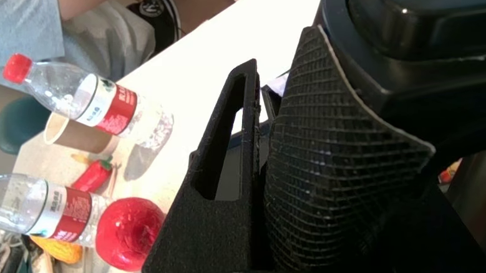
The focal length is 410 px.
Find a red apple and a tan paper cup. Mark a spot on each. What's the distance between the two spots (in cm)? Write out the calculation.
Red apple: at (129, 225), depth ~ 43.3 cm
Tan paper cup: at (68, 133), depth ~ 60.0 cm
Offset across the image ~ 16.7 cm
Depth offset = 60.0 - 43.3 = 16.7 cm
Distance = sqrt(offset across the image**2 + depth offset**2) = sqrt(16.7**2 + 16.7**2) = 23.6 cm
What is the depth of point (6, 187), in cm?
44.7
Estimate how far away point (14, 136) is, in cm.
122.4
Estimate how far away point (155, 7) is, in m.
1.25
